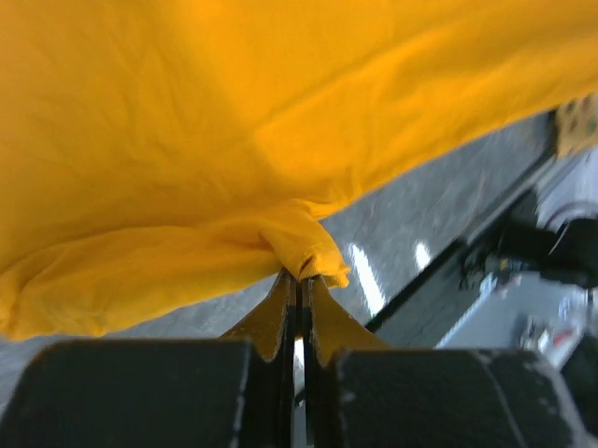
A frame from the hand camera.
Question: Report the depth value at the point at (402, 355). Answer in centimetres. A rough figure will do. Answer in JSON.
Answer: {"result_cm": 3}

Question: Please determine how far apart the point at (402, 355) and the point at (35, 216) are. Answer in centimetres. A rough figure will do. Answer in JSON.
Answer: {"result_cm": 24}

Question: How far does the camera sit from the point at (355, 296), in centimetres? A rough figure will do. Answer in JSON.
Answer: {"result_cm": 39}

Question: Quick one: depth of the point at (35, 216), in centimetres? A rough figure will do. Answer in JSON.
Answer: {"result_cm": 21}

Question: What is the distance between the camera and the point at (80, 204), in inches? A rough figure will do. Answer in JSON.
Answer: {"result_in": 9}

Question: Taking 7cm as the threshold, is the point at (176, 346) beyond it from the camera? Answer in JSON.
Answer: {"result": false}

